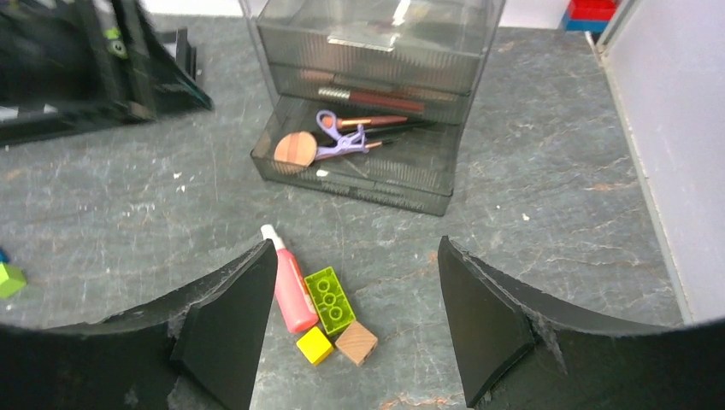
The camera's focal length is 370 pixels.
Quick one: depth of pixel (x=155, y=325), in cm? 6.6cm
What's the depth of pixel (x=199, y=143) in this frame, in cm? 51.9cm
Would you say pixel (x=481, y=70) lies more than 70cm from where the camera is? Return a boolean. false
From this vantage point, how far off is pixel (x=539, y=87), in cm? 55.5cm
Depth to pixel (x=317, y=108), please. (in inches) 20.5in
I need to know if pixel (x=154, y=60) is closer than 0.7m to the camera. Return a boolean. true
